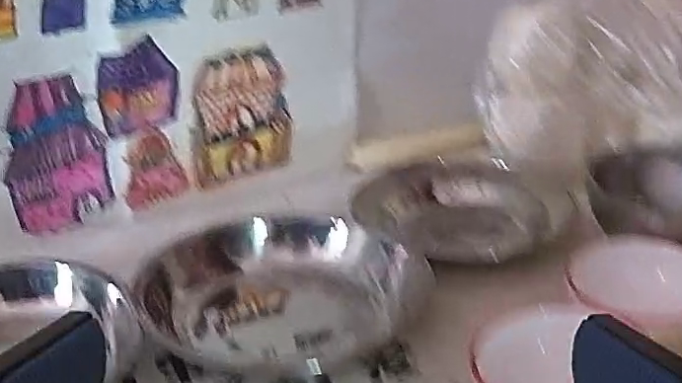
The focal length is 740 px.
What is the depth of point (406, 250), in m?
0.447
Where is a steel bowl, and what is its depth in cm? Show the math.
Location: (293, 292)
Edge pixels: (132, 296), (429, 296)
Size in pixels = 429 - 132 = 297 px
Real size ~ 17.1 cm
Depth = focal length * real size / size in pixels = 740 * 17.1 / 297 = 42.6 cm
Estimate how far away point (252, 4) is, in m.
0.543
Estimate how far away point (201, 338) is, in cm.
40.3
